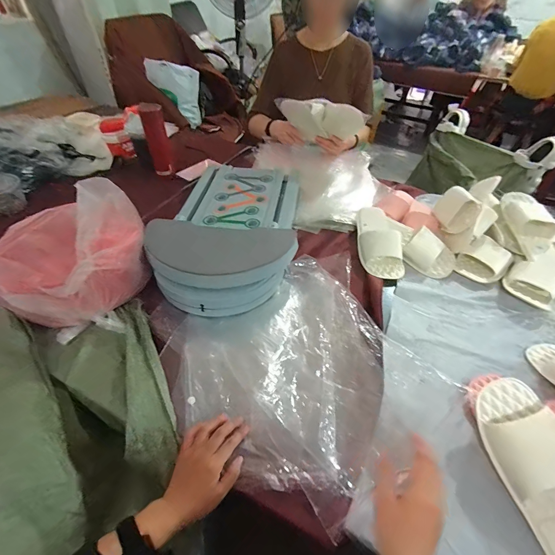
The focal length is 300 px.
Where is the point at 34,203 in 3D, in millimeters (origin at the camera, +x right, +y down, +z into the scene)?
(-735, -224, 920)

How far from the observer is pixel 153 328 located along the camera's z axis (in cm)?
58.9

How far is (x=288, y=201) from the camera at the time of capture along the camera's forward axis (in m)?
0.809

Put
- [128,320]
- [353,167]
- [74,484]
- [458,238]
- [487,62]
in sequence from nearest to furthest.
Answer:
[74,484]
[128,320]
[458,238]
[353,167]
[487,62]

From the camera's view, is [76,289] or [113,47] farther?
[113,47]

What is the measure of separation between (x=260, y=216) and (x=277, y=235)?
0.172m

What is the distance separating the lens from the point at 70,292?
0.510m

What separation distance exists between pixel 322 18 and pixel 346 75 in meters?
0.186

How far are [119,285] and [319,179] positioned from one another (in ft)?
2.053

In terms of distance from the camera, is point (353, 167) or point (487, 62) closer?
point (353, 167)

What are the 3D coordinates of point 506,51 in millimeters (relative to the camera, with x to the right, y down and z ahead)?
(1515, -1490, 2009)

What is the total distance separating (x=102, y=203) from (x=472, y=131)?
2.640 m

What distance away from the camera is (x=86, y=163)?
40.19 inches

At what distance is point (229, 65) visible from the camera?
2.147 m

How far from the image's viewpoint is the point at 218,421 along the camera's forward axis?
48.5cm

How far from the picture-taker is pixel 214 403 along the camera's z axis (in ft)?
1.675

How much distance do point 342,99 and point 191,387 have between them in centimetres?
111.3

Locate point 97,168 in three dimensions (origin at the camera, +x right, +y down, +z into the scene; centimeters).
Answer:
(-60.2, -36.6, 101.8)

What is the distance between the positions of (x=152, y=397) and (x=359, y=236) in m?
0.587

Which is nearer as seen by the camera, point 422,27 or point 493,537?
point 493,537

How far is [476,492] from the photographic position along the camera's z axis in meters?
0.432

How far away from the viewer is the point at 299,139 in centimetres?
104.0

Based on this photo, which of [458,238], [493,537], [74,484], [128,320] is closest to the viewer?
[493,537]
